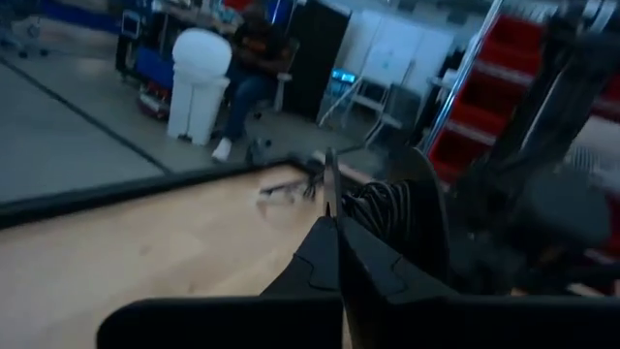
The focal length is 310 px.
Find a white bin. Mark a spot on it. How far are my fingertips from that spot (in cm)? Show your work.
Where the fingertips would meet: at (341, 232), depth ≈ 11.0 cm
White bin: at (199, 88), depth ≈ 254.1 cm
Forward = object depth - fingertip depth = 254.1 - 11.0 = 243.1 cm
Right of the fingertips ≈ -92.8 cm
Down from the fingertips ≈ -73.8 cm
Straight-line distance = √(forward² + right² + down²) = √(243.1² + (-92.8)² + (-73.8)²) = 270.5 cm
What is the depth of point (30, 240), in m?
0.288
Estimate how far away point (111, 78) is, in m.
3.684
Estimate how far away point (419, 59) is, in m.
3.933
